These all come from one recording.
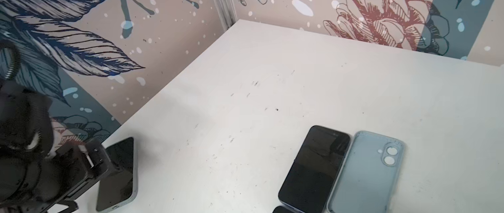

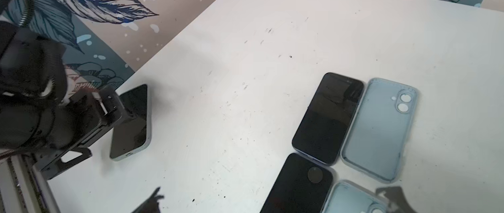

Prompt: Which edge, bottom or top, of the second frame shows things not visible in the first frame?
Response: bottom

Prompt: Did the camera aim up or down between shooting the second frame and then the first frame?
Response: up

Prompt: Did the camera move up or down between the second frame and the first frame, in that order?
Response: up

